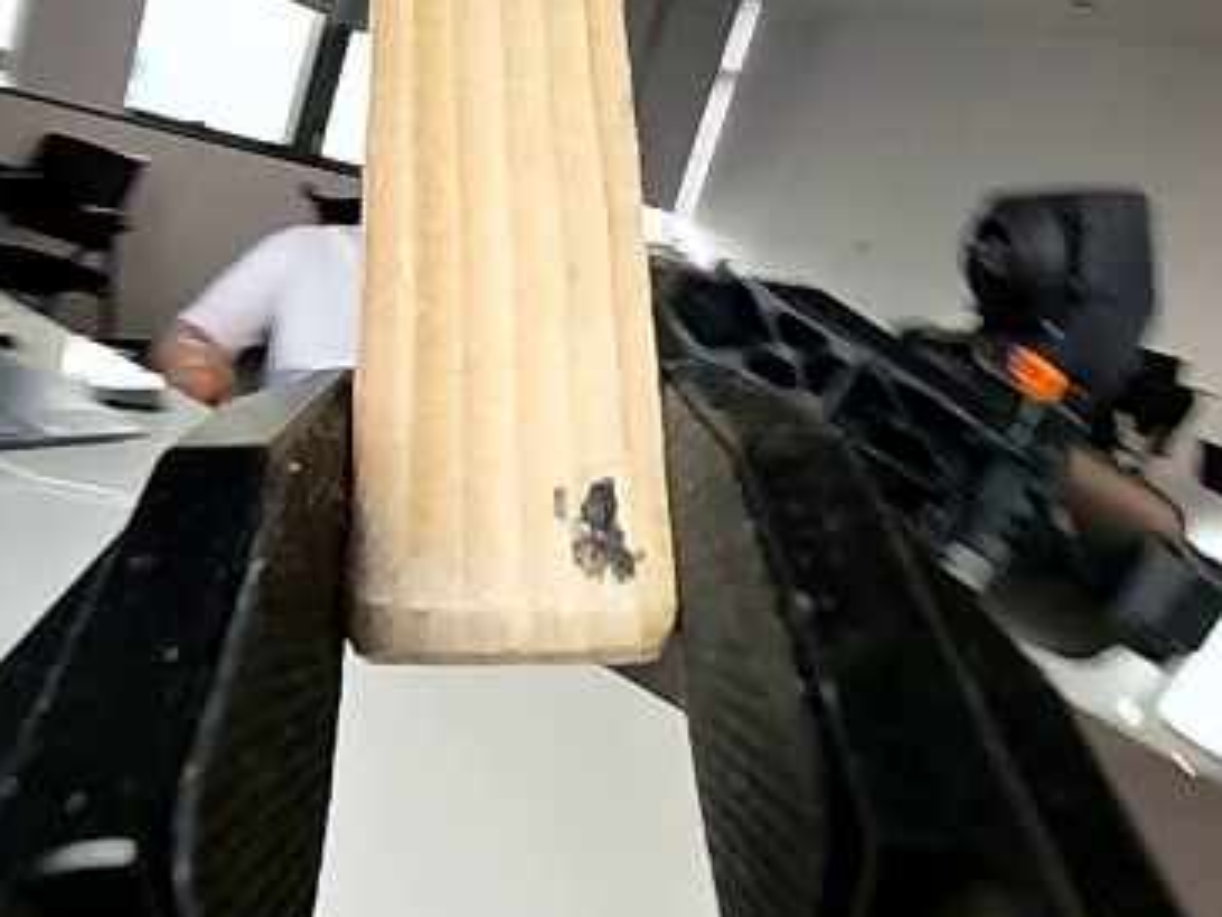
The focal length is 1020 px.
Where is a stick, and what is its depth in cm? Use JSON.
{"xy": [508, 421], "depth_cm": 9.3}
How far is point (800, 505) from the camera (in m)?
0.068
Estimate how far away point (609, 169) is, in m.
0.104
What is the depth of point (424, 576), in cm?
8.9
